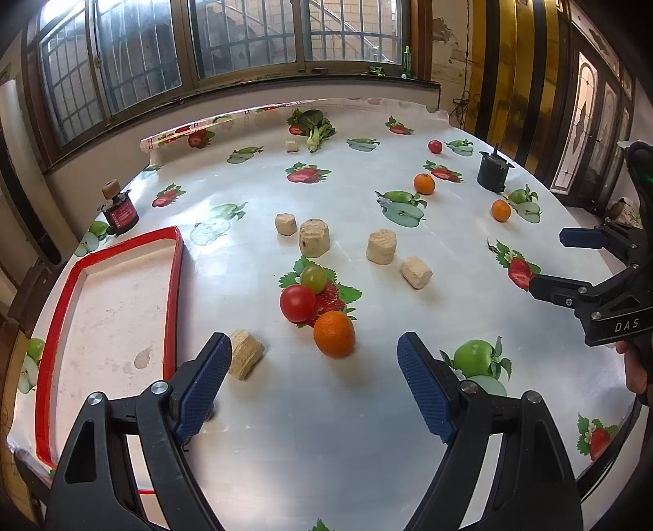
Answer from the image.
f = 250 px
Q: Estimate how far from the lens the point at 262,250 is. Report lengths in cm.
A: 28.9
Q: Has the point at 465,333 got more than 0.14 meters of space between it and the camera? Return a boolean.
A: true
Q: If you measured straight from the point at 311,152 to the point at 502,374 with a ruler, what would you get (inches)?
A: 19.5
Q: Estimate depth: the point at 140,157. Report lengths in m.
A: 1.179
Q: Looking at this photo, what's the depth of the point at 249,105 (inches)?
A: 43.7
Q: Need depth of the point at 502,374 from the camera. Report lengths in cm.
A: 16.6
